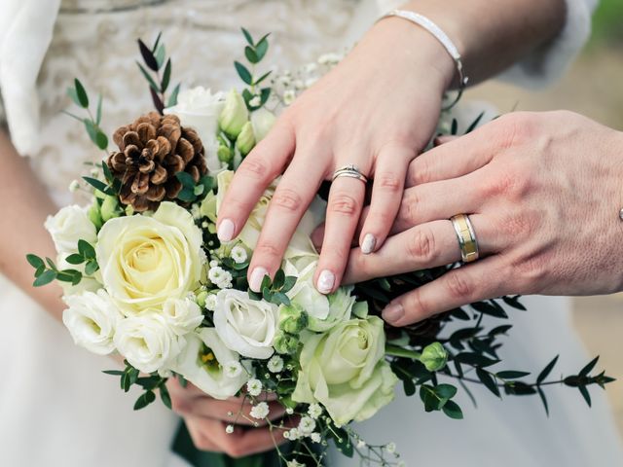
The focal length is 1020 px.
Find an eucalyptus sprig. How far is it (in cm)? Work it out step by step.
Pixel: (249, 76)
Opposite edges: (248, 31), (254, 109)
Size in the image = sqrt((254 - 248)^2 + (109 - 31)^2) = 78 px
Physical size ≈ 4.4 cm
Distance from the camera = focal length * physical size / size in the image = 1020 * 4.4 / 78 = 57.5 cm
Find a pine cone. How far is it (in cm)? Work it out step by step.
Pixel: (155, 160)
Opposite edges: (120, 199), (183, 126)
Size in the image = sqrt((183 - 120)^2 + (199 - 126)^2) = 96 px
Physical size ≈ 4.8 cm
Distance from the camera = focal length * physical size / size in the image = 1020 * 4.8 / 96 = 51.0 cm
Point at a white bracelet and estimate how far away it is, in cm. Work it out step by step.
Pixel: (442, 41)
Opposite edges: (406, 10), (466, 85)
Size in the image = sqrt((466 - 406)^2 + (85 - 10)^2) = 96 px
Physical size ≈ 5.7 cm
Distance from the camera = focal length * physical size / size in the image = 1020 * 5.7 / 96 = 60.6 cm
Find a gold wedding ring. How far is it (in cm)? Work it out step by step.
Pixel: (465, 237)
Opposite edges: (458, 214), (471, 261)
Size in the image = sqrt((471 - 458)^2 + (261 - 214)^2) = 49 px
Physical size ≈ 2.5 cm
Distance from the camera = focal length * physical size / size in the image = 1020 * 2.5 / 49 = 52.0 cm
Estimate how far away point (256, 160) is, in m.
0.539
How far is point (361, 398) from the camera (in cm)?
51.1
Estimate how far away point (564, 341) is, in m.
0.723
